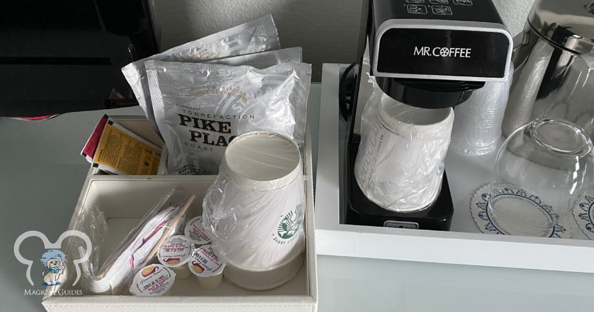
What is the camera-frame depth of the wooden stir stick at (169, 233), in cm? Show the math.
Opposite edges: (194, 194), (144, 266)
Physical size across the line of sight ≈ 10.4 cm
Size in pixels = √((194 − 144)² + (266 − 194)²) = 88 px
Focal length ≈ 460 px
Depth = focal length × physical size / size in pixels = 460 × 10.4 / 88 = 54.4 cm
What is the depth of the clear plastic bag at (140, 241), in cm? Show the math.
Opposite edges: (75, 224), (183, 224)
Physical size across the line of sight ≈ 12.6 cm
Size in pixels = 183 − 75 = 108 px
Depth = focal length × physical size / size in pixels = 460 × 12.6 / 108 = 53.7 cm
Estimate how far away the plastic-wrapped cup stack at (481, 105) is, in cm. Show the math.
Opposite edges: (511, 62), (493, 151)
Physical size across the line of sight ≈ 14.1 cm
Size in pixels = √((511 − 493)² + (151 − 62)²) = 91 px
Depth = focal length × physical size / size in pixels = 460 × 14.1 / 91 = 71.3 cm
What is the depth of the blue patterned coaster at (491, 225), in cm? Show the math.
Opposite edges: (471, 197), (569, 238)
Physical size across the line of sight ≈ 15.0 cm
Size in pixels = √((569 − 471)² + (238 − 197)²) = 106 px
Depth = focal length × physical size / size in pixels = 460 × 15.0 / 106 = 65.1 cm
